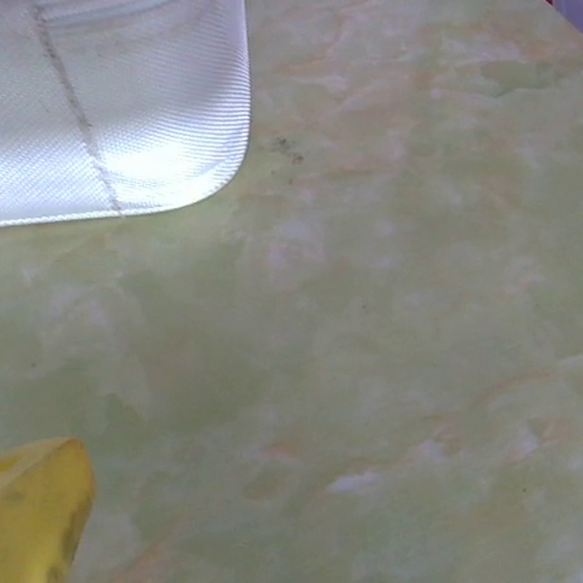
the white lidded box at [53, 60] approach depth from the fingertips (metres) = 0.094
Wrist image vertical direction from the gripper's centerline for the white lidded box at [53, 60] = up
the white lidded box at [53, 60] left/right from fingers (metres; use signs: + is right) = -0.087
